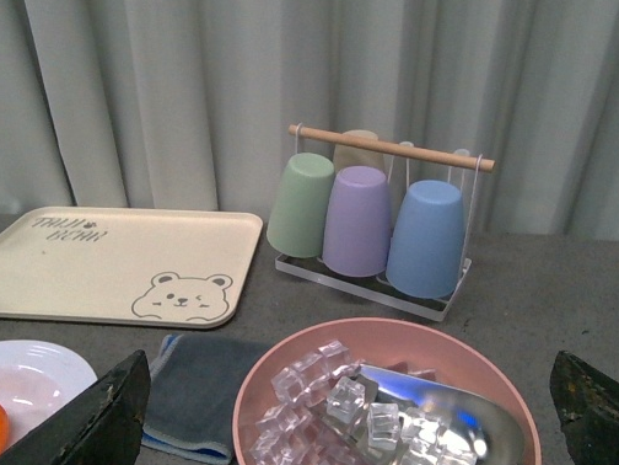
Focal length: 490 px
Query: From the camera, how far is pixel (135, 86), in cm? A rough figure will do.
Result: 70 centimetres
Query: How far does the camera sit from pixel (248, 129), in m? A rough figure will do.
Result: 0.72 metres
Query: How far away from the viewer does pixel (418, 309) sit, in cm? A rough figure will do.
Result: 57 centimetres
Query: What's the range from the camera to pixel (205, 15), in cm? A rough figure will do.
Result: 66 centimetres
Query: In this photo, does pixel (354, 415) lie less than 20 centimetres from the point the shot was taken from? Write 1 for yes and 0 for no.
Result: 0
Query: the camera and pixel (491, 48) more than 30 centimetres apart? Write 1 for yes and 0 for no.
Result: 1
